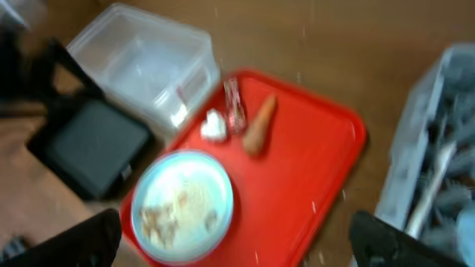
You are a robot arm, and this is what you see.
<question>How far does the TCP still need to travel forward to reach the level of the light blue bowl at (188, 163)?</question>
<answer>12.6 inches</answer>
<question>Relative to the gripper, is the light blue bowl at (188, 163) on the left? (Y/N)</question>
<answer>Y</answer>
